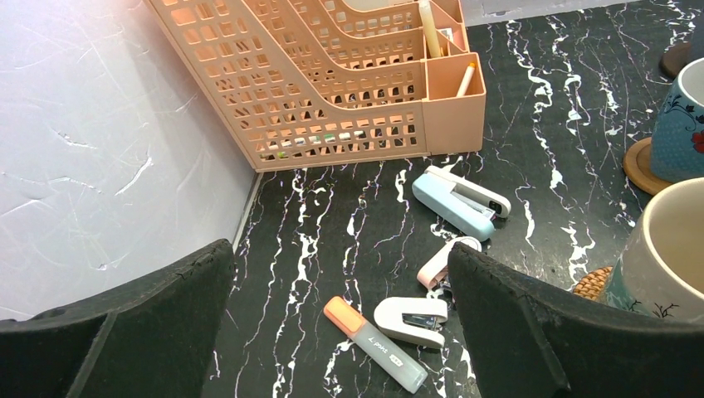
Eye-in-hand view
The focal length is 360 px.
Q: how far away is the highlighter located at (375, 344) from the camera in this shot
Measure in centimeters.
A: Roughly 33.1 cm.
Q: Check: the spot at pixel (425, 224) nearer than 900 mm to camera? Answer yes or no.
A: Yes.
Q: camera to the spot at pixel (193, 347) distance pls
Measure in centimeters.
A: Roughly 10.6 cm.
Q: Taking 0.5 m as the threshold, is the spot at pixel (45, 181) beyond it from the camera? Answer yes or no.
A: No.
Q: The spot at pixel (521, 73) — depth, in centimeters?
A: Roughly 52.2 cm.
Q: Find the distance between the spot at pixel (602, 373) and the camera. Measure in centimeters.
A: Roughly 6.4 cm.
